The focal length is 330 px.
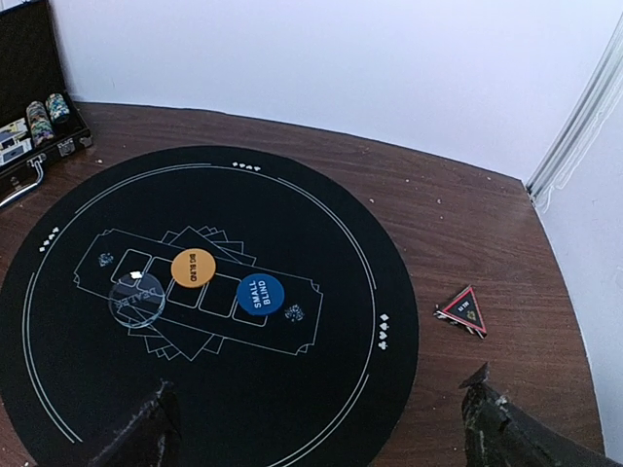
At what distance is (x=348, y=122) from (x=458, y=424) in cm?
48.2

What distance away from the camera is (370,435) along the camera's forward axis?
0.824 feet

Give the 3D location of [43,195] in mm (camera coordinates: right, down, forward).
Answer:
(-393, -52, 362)

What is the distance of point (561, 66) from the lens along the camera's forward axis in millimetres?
408

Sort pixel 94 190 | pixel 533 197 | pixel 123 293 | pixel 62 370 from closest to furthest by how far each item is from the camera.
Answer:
pixel 62 370 < pixel 123 293 < pixel 94 190 < pixel 533 197

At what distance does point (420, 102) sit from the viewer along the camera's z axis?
1.671 ft

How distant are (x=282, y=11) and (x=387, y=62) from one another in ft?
0.60

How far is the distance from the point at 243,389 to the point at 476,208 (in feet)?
1.40

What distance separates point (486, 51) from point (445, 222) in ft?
0.94

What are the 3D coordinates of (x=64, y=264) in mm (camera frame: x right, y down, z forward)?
(-289, 38, 303)

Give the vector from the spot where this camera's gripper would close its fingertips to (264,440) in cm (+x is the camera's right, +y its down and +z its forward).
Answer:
(-4.5, 12.1, 14.5)

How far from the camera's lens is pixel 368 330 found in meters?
0.32

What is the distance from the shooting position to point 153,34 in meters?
0.45

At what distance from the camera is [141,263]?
32.6cm

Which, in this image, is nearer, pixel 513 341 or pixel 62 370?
pixel 62 370

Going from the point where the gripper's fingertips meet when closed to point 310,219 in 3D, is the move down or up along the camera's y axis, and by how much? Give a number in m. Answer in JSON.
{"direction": "up", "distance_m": 0.069}

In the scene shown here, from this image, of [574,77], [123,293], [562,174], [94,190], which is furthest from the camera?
[562,174]

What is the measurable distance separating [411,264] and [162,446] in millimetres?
352

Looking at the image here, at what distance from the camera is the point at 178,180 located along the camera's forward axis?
41.7 cm

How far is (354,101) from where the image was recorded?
0.52 meters

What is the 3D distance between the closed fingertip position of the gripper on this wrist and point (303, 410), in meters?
0.20

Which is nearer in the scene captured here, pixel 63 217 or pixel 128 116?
pixel 63 217

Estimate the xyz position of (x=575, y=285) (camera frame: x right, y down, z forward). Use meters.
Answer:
(0.453, 0.095, 0.448)

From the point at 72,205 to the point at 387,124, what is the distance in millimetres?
510

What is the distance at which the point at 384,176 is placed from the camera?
495mm

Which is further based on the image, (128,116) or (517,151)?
(517,151)

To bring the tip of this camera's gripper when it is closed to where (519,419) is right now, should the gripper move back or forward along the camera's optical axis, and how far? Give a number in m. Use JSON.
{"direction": "back", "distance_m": 0.029}
